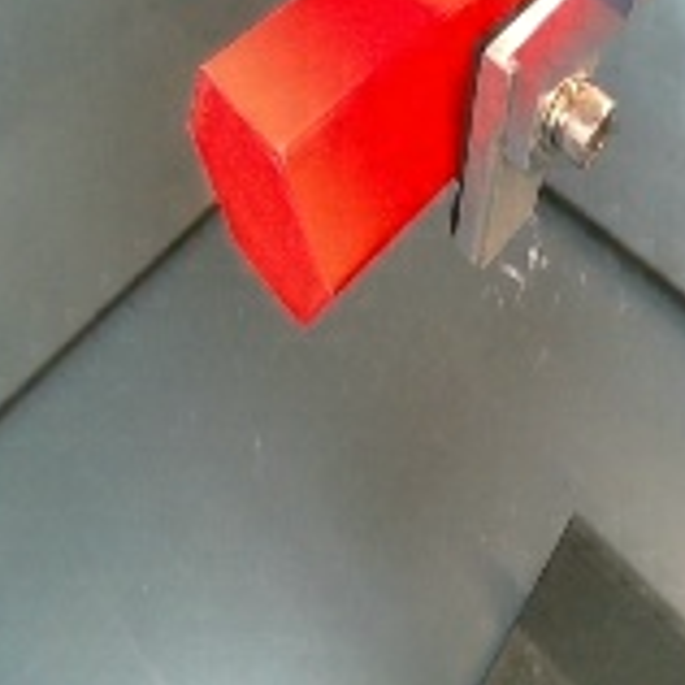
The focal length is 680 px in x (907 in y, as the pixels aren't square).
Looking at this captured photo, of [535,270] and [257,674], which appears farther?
[535,270]

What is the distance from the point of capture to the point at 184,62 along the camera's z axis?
0.328 m

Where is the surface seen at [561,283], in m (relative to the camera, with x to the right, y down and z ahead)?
(0.108, -0.022, 0.332)

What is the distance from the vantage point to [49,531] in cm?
28.6

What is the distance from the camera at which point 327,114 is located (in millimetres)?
109

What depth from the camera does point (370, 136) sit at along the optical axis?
0.385ft

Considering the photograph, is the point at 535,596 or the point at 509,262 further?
the point at 509,262

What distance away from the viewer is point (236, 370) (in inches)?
12.37

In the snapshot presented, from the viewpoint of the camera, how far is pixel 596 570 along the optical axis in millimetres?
244

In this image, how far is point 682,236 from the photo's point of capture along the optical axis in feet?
1.035

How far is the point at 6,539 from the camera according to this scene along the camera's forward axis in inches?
11.21

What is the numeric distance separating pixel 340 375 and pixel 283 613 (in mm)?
83

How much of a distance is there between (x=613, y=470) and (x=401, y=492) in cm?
9.3

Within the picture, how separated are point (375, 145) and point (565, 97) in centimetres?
3.3

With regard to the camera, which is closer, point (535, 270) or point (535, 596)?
point (535, 596)

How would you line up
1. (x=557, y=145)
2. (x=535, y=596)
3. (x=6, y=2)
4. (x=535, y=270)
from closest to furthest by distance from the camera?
(x=557, y=145)
(x=535, y=596)
(x=6, y=2)
(x=535, y=270)

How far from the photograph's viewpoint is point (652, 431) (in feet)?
0.985

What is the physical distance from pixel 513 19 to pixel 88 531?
0.239 meters

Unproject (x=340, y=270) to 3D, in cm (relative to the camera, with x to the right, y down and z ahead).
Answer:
(0.0, -1.0, 12.5)

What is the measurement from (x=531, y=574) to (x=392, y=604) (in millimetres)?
57

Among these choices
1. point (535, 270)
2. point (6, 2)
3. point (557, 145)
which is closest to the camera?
point (557, 145)

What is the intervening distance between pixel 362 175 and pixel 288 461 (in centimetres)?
18.9

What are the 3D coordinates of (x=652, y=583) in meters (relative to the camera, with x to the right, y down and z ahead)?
(0.125, 0.073, 0.274)
